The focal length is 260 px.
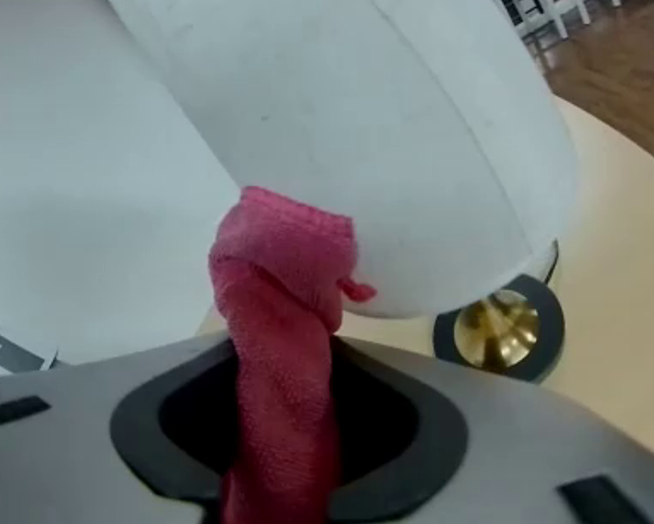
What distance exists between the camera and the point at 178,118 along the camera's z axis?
2.745 ft

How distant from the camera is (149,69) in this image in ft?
2.42

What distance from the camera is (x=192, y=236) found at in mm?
798

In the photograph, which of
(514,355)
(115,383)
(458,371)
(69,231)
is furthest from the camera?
(69,231)

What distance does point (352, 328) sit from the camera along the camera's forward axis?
38.6 centimetres

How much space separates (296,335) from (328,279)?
2.2 cm

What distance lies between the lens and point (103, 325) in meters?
0.52

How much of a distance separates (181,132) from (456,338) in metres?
1.09

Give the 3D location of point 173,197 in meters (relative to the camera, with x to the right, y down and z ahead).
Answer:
(-0.526, -0.206, 0.768)

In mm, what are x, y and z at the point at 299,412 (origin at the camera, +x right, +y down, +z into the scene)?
(-8, 51, 85)

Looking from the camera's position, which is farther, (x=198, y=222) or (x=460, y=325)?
(x=198, y=222)

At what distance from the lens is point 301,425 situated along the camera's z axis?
85mm

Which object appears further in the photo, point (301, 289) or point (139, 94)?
point (139, 94)

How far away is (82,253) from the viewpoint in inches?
19.82

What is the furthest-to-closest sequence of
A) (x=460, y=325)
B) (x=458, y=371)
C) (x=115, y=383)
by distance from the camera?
(x=460, y=325)
(x=458, y=371)
(x=115, y=383)

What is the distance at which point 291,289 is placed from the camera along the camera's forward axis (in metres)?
0.09

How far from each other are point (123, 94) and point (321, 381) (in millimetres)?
1122

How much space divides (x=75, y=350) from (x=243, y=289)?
69.2cm

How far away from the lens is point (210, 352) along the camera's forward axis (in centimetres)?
8.2

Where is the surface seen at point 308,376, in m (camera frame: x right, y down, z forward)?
(-0.006, 0.039, 0.087)

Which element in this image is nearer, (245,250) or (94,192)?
(245,250)
